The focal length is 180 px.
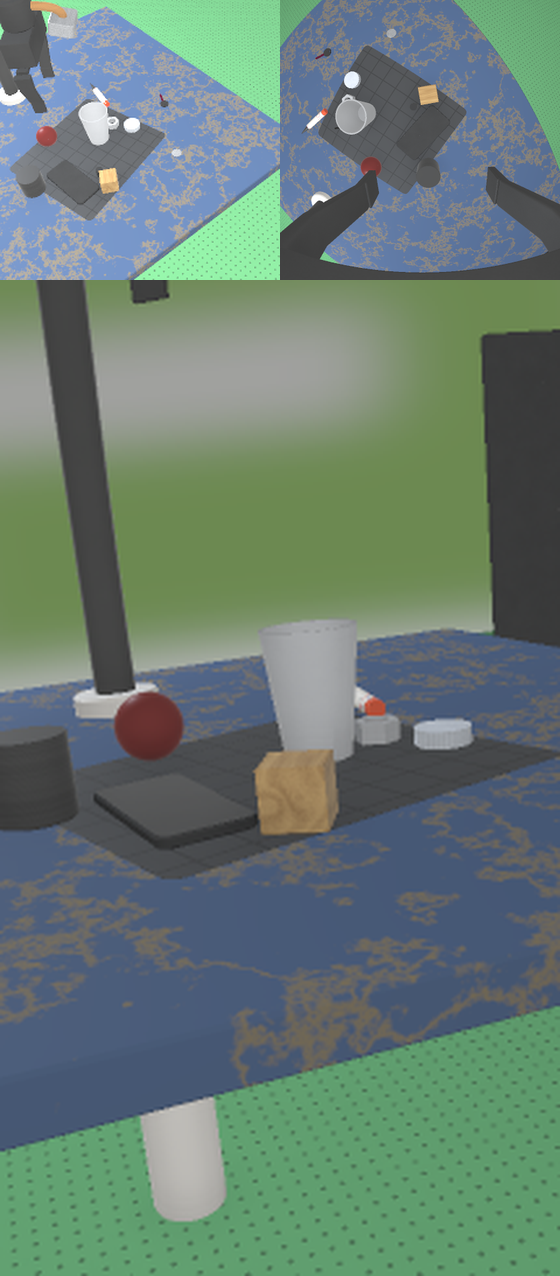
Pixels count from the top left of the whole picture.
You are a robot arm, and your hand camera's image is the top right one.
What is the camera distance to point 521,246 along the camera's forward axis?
0.535 metres

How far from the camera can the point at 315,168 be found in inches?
19.70

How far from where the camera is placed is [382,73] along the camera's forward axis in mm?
427

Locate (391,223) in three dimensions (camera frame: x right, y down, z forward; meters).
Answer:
(-0.096, 0.268, 0.527)

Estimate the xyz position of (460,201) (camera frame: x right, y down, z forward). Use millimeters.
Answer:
(118, 181, 495)

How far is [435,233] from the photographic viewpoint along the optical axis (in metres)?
0.528

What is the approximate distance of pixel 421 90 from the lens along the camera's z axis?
39.2cm

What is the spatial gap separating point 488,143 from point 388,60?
34.1 cm

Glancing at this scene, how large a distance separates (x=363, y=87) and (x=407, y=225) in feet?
1.428

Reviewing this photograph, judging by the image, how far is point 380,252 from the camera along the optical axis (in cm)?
56.7

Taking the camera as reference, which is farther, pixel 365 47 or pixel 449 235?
pixel 449 235

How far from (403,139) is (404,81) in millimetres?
149

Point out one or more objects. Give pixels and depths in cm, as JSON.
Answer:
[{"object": "cup", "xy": [354, 116], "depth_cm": 43.0}, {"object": "cylinder", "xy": [428, 173], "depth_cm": 41.7}, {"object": "block", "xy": [428, 94], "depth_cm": 39.3}, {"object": "cap", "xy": [352, 79], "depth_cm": 42.1}, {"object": "marker", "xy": [316, 120], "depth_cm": 44.7}, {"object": "key", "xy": [325, 53], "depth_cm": 41.6}]

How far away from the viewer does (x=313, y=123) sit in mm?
451

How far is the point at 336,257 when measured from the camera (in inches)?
23.55

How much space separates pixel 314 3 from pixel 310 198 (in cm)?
136.8

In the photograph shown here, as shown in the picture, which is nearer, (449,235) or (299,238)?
(299,238)

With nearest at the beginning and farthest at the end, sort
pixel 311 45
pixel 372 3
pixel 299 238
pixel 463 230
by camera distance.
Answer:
pixel 299 238, pixel 372 3, pixel 311 45, pixel 463 230
